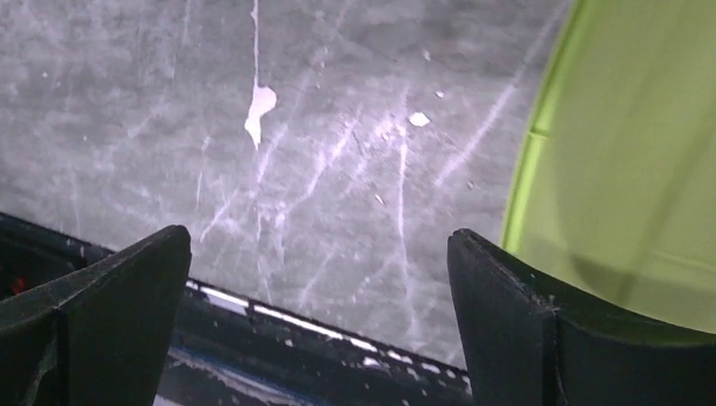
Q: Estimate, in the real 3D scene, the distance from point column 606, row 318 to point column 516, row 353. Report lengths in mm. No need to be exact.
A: 19 mm
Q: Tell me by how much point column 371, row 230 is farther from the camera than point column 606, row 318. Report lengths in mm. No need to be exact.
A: 181 mm
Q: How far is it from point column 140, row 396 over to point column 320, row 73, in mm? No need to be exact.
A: 163 mm
